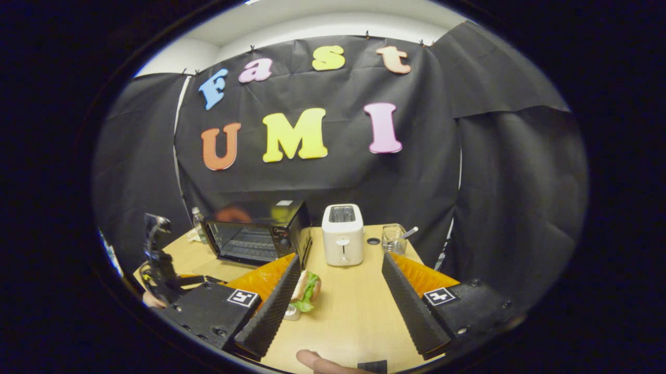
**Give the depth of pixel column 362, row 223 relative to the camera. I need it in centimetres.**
49 centimetres

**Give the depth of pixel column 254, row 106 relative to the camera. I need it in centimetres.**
76 centimetres

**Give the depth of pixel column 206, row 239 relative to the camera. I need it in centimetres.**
43 centimetres

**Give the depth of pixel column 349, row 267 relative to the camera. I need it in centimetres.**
48 centimetres

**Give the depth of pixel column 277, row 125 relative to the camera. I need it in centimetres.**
78 centimetres

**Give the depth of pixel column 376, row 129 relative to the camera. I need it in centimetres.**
75 centimetres

